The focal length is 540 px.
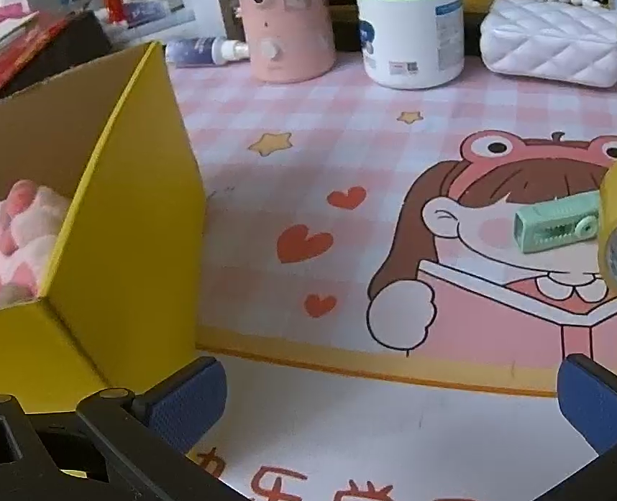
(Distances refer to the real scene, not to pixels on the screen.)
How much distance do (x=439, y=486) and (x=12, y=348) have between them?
160 mm

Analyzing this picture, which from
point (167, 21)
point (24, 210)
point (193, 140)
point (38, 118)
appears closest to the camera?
point (24, 210)

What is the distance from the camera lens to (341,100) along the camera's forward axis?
44.2cm

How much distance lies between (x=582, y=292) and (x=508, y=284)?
0.039 m

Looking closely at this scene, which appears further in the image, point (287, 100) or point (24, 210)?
point (287, 100)

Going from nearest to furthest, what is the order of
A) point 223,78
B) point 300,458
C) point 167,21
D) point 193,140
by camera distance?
point 300,458 < point 193,140 < point 223,78 < point 167,21

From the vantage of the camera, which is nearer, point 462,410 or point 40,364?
point 40,364

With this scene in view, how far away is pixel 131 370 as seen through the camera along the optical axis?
0.592 ft

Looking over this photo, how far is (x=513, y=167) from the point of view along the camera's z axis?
33.2 cm

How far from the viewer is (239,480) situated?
0.210 m

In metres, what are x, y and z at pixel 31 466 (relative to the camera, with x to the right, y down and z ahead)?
(-0.044, 0.033, 0.070)

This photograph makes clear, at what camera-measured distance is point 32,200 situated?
25.3 centimetres

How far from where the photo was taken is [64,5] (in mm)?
769

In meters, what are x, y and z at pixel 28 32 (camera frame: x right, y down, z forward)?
(-0.405, -0.293, 0.636)

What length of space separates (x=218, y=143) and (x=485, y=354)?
280mm

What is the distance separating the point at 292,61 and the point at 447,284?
0.960ft

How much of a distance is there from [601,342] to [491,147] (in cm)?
17.7

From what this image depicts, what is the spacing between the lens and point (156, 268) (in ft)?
0.763

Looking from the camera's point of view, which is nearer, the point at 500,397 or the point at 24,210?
the point at 500,397

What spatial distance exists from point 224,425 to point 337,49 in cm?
41.7

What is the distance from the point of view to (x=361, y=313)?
0.266 metres

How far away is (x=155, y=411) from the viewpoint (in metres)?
0.110

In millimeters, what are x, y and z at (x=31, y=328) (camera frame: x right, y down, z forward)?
(-81, 23, 140)
